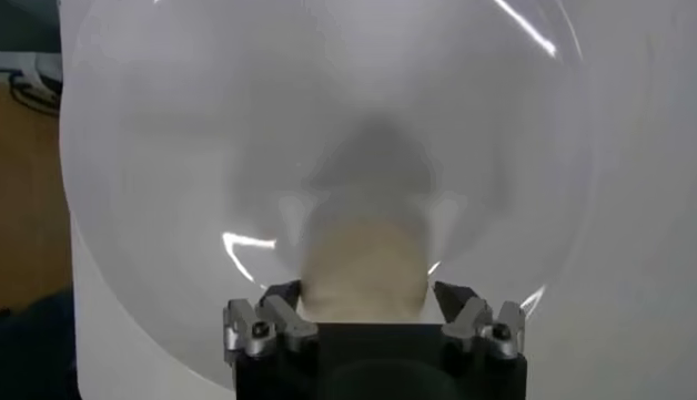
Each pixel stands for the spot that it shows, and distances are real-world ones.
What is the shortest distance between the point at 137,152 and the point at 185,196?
0.131 feet

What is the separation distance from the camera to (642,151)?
0.253 meters

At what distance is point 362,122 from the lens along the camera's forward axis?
24.1 centimetres

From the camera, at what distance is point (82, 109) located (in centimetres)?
21.6

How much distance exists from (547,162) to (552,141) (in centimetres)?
1.4

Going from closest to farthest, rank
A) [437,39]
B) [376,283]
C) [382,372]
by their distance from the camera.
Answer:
[382,372], [376,283], [437,39]

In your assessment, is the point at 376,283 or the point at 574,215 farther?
the point at 574,215

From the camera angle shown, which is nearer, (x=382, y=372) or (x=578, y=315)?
(x=382, y=372)

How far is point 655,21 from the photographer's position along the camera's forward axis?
24.3 centimetres

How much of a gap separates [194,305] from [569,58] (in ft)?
0.990

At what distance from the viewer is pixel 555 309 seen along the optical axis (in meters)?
0.264

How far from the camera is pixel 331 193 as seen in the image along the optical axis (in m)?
0.246

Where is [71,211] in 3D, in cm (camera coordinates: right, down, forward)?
(-17.4, 0.7, 22.7)

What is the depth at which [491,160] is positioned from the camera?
0.248 meters

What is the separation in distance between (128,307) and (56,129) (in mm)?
950

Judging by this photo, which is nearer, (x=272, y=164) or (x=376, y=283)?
(x=376, y=283)

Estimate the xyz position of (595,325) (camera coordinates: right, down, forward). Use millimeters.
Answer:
(185, 94, 267)

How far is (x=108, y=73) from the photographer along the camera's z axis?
216 mm

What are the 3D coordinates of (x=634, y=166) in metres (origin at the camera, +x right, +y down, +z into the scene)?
(0.203, -0.024, 0.254)

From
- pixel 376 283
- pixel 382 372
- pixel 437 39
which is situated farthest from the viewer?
pixel 437 39

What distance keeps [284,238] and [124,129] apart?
12.1cm

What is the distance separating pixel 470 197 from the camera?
25.0 cm

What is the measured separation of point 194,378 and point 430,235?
7.83 inches
